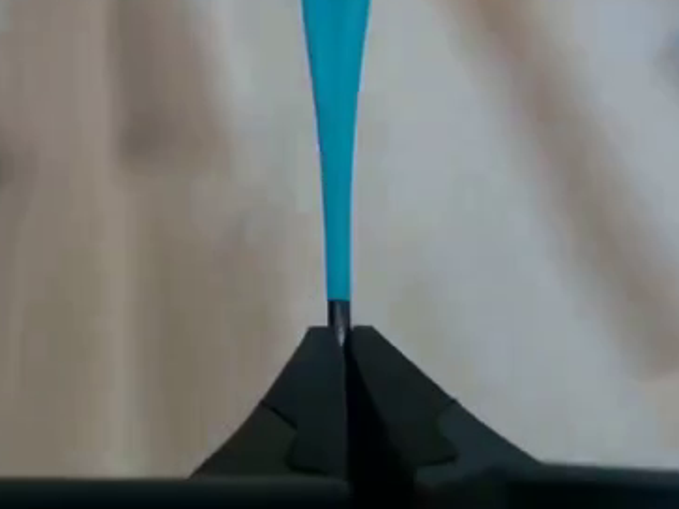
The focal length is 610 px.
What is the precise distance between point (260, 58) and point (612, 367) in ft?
0.47

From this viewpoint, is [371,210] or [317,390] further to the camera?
[371,210]

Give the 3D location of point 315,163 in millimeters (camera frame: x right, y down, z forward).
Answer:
(-8, -28, 187)

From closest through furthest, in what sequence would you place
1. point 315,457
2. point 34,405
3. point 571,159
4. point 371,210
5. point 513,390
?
point 315,457 < point 34,405 < point 513,390 < point 371,210 < point 571,159

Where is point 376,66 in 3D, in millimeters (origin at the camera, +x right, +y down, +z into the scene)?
(12, -66, 214)

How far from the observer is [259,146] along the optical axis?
18.7cm

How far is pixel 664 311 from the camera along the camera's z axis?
18.1cm

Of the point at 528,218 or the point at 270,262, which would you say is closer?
the point at 270,262

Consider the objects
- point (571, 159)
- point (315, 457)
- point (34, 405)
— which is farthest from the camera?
point (571, 159)

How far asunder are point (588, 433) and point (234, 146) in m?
0.12

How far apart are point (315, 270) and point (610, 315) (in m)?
0.08

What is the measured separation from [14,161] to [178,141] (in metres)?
0.05

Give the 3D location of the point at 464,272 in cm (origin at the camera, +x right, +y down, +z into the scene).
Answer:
(3.5, 0.5, 17.6)

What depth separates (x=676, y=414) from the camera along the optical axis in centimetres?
16.5

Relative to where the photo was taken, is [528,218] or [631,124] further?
[631,124]

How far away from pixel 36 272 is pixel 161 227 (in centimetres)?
3.5

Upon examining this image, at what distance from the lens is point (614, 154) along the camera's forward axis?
210 millimetres

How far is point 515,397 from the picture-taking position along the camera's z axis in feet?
0.52

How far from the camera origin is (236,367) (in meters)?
0.15

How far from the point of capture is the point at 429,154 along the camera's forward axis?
0.645 ft

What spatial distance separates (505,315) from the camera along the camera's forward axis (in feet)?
0.56

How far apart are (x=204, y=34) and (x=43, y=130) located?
0.217 feet

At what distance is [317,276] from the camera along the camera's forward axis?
0.549ft
